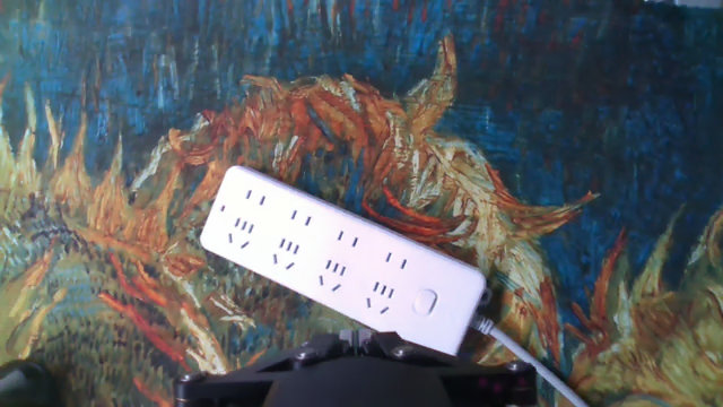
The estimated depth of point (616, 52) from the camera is 39.2 cm.
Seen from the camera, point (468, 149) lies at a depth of 41.1 cm.
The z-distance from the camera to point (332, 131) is 43.1 cm.
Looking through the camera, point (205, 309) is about 45.0 cm away.
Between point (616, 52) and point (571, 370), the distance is 24.6 cm.
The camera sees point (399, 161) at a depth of 42.1 cm.
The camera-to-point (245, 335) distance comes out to 44.4 cm.
